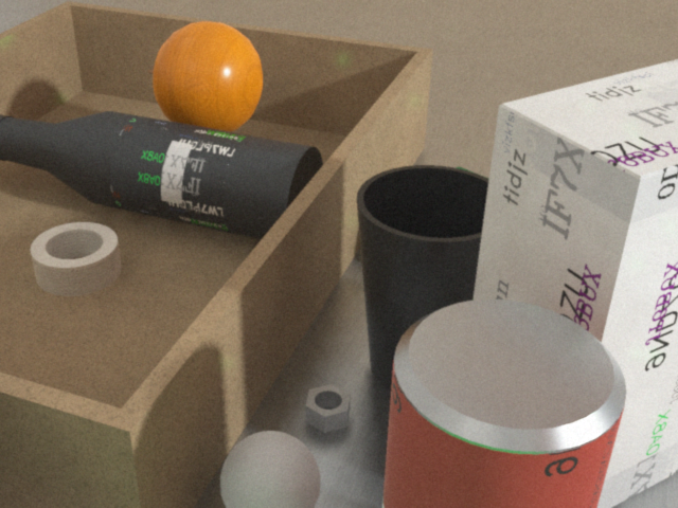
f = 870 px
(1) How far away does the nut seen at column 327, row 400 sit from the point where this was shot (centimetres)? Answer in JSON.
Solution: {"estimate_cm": 40.9}
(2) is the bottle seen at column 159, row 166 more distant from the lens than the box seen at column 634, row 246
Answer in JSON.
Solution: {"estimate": true}
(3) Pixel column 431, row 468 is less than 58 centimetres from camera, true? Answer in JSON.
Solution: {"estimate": true}
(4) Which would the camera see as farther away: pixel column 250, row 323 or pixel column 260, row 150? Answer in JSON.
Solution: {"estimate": "pixel column 260, row 150"}
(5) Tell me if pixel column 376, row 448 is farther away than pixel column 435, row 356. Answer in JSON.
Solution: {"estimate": true}
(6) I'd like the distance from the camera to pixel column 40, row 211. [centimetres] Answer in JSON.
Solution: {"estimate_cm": 55.2}
